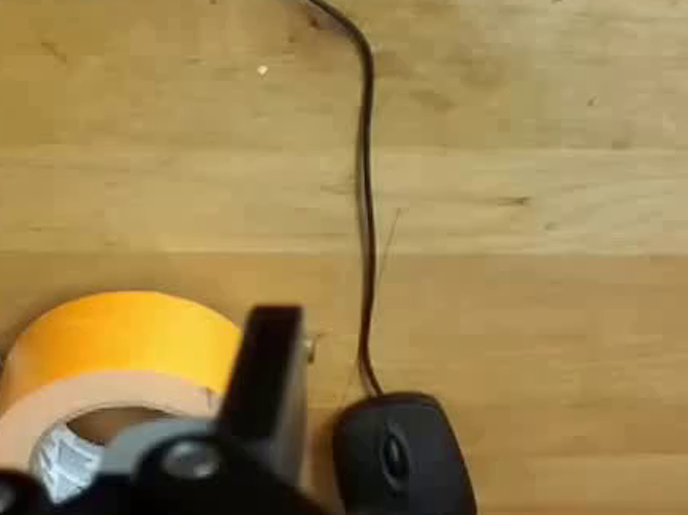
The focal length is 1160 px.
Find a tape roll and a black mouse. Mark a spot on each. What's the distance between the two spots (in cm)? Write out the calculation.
Tape roll: at (119, 360), depth ≈ 45.5 cm
Black mouse: at (401, 468), depth ≈ 52.7 cm
Difference in the image plane ≈ 12.5 cm
Depth difference = 52.7 - 45.5 = 7.2 cm
Distance = √(difference in the image plane² + depth difference²) = √(12.5² + 7.2²) = 14.4 cm
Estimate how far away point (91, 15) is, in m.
0.450
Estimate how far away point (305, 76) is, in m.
0.465
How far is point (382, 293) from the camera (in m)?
0.515
